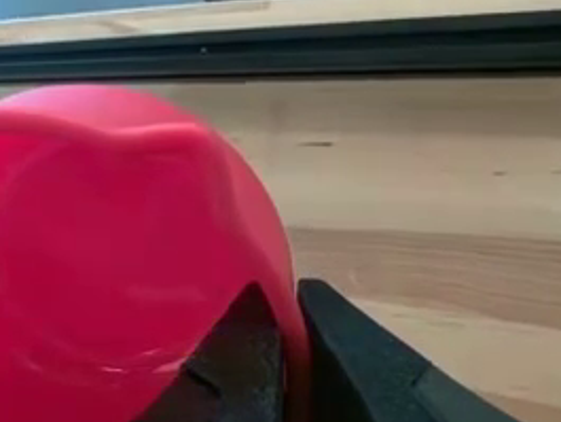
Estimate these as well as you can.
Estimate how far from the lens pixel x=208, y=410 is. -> The camera is 6.6 cm from pixel x=208, y=410.
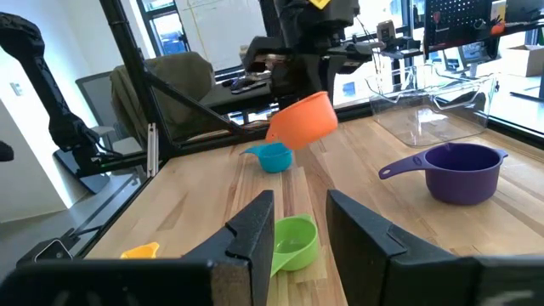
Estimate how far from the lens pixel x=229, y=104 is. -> The camera is 110.5 cm from pixel x=229, y=104.
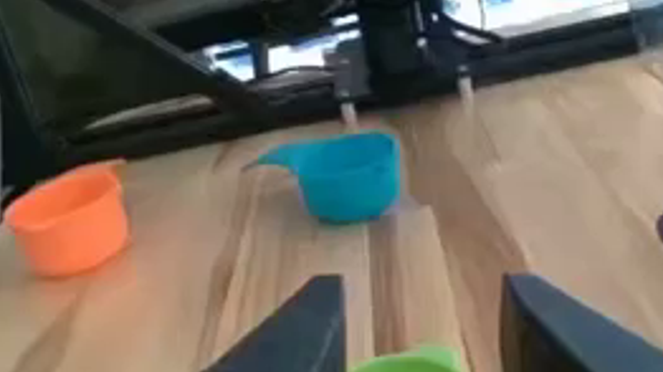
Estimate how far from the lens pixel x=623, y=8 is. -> The camera is 77.4 cm from pixel x=623, y=8.
